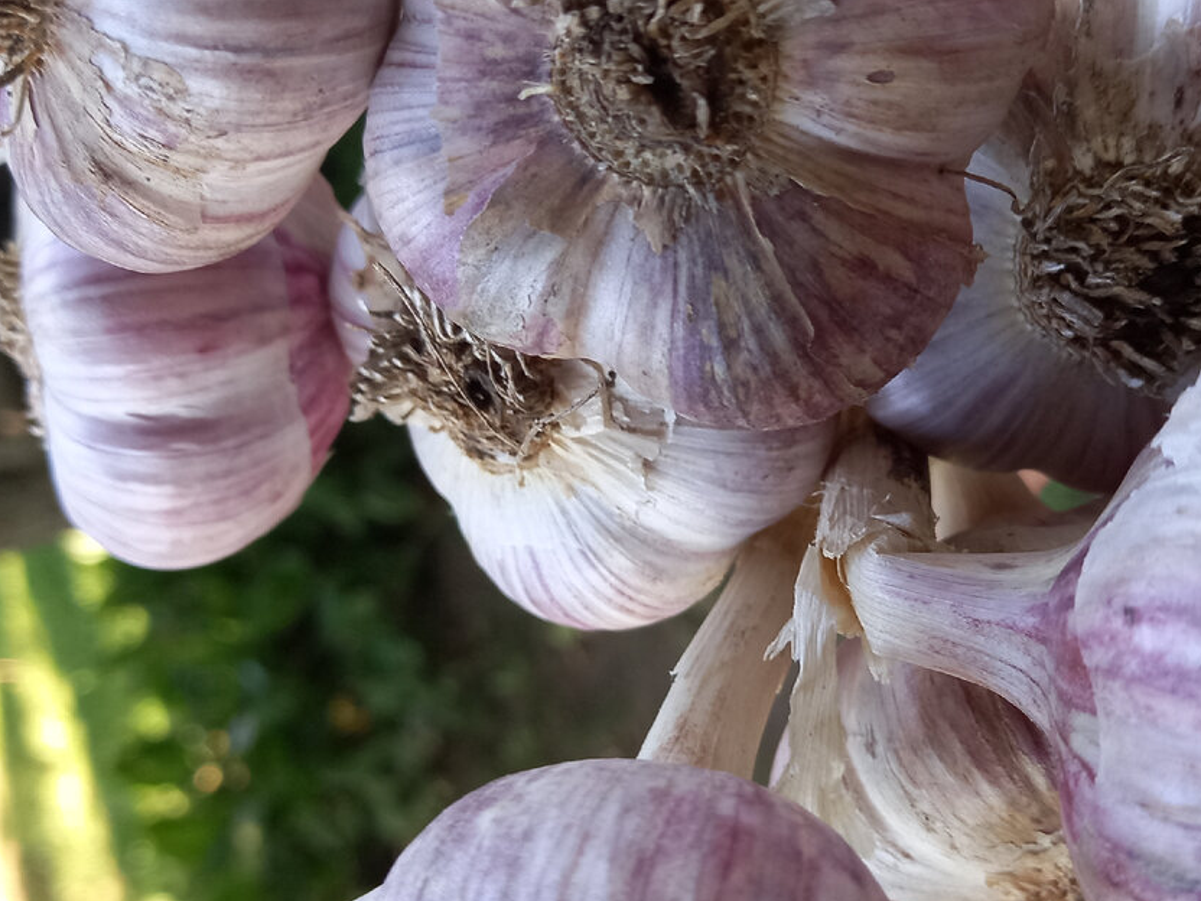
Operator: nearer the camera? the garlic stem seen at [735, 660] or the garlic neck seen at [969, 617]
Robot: That would be the garlic neck.
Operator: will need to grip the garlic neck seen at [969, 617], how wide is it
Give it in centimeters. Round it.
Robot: Close to 1 centimeter.
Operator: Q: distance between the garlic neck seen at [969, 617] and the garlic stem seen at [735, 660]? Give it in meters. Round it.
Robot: That's roughly 0.03 meters.
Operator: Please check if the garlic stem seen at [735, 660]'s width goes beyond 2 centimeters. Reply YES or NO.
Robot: NO
